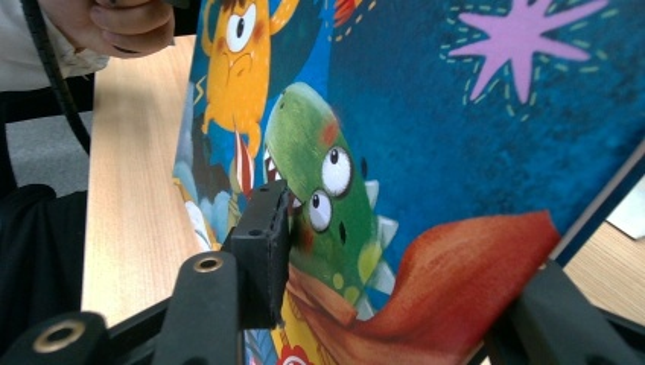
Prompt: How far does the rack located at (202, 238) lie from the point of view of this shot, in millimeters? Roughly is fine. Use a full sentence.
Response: I can't see the rack here.

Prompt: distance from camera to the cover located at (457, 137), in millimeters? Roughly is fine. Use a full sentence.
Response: Along the camera's viewing axis, the cover located at (457, 137) is 58 mm out.

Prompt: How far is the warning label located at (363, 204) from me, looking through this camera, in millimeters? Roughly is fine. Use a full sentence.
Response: I don't see a warning label.

